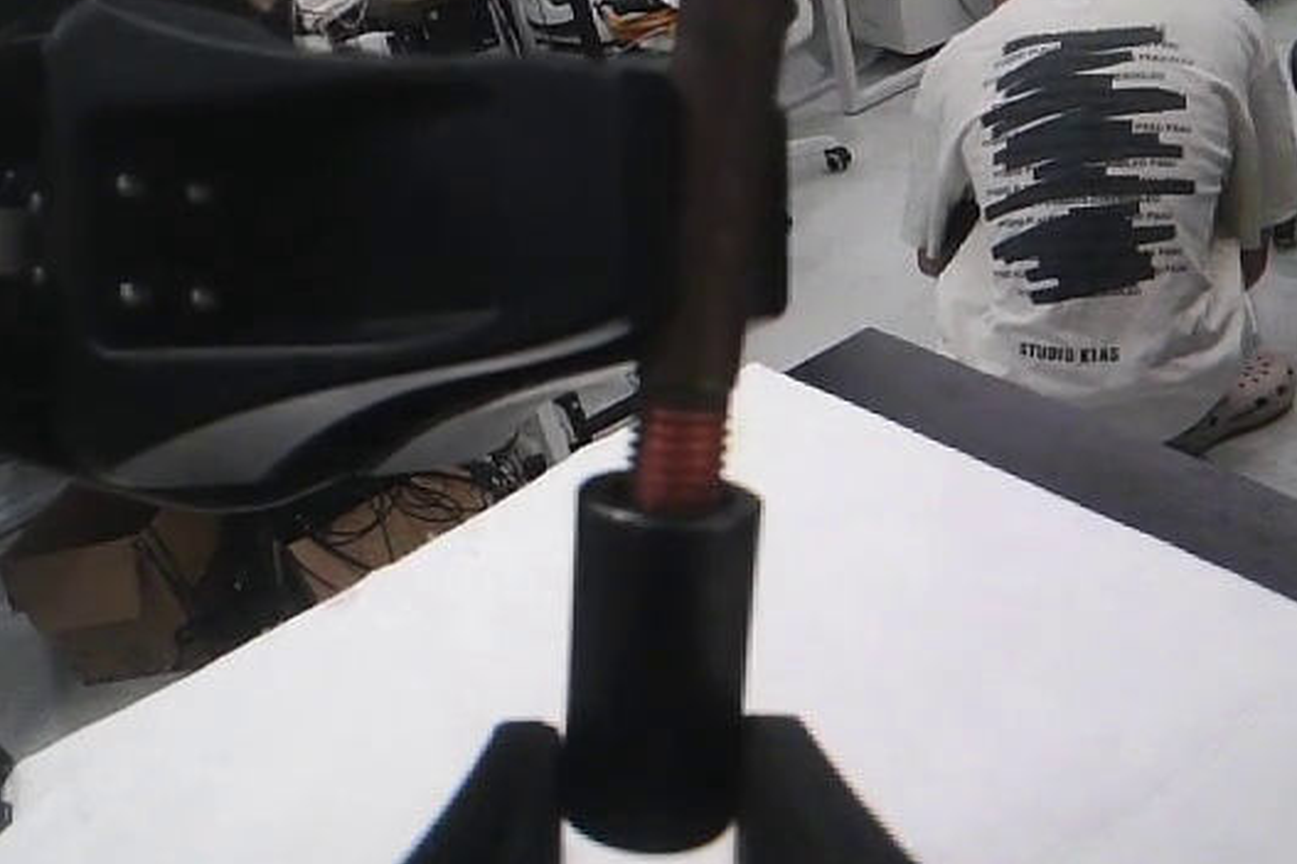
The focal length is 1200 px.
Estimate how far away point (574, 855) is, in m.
0.489
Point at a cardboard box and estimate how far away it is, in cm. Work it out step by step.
Pixel: (102, 569)
Edges: (1, 569), (192, 608)
Size in pixels = √((192 − 1)² + (608 − 569)²) = 195 px
Real size ≈ 31.8 cm
Depth = focal length × real size / size in pixels = 1200 × 31.8 / 195 = 195.7 cm
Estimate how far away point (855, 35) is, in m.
3.691
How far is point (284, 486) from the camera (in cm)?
15.6
